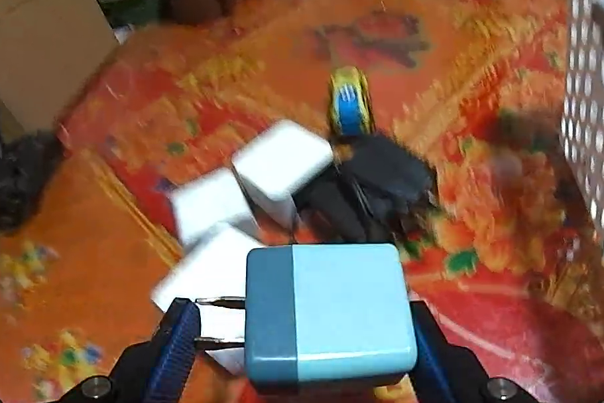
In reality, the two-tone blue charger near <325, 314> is 4.6 centimetres wide.
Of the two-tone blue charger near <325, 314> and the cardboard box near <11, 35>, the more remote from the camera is the cardboard box.
